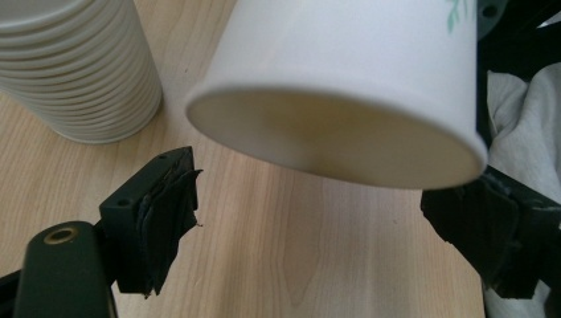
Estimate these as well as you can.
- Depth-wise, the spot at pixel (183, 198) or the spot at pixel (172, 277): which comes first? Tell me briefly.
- Should be the spot at pixel (183, 198).
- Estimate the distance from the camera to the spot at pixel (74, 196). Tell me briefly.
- Roughly 16.3 cm from the viewpoint.
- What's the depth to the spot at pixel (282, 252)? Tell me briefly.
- Roughly 17.4 cm.
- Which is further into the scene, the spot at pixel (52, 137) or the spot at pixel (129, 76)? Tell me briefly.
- Farther: the spot at pixel (52, 137)
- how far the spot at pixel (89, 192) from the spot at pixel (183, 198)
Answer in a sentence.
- I get 11.1 cm.
